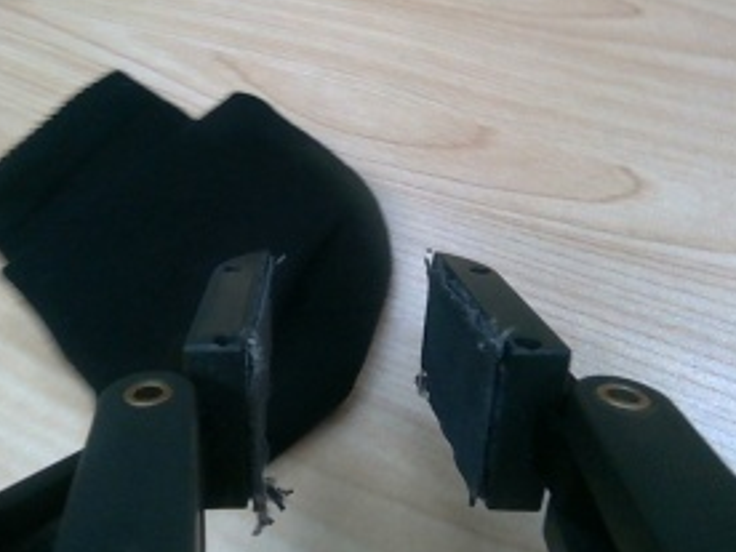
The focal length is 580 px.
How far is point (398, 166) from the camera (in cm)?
17.1
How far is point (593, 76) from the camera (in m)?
0.173
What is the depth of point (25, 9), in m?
0.237
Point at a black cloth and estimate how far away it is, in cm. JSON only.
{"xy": [137, 193], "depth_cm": 18.0}
